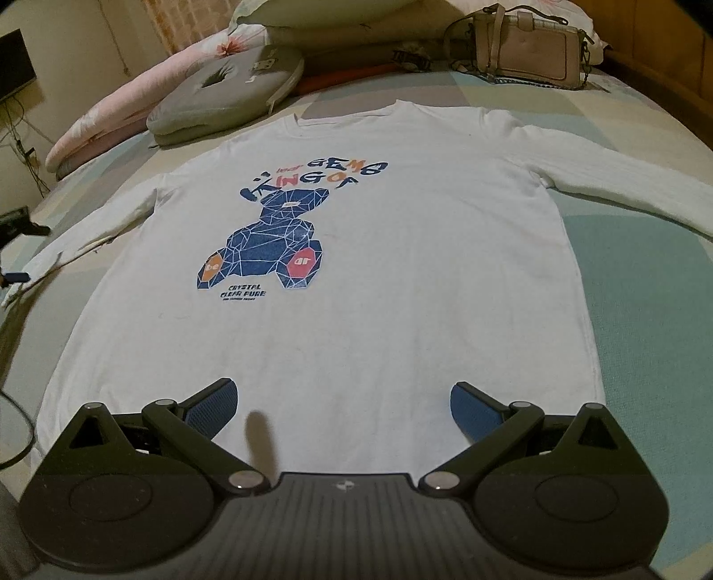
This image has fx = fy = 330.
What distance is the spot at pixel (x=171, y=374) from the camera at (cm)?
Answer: about 18 centimetres
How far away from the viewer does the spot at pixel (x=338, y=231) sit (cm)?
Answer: about 23 centimetres
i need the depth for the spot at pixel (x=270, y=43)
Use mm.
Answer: about 547 millimetres
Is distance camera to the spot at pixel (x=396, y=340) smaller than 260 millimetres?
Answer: yes
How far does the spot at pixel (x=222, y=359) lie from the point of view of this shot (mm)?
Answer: about 183 millimetres
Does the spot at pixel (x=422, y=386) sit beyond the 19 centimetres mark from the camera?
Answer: no
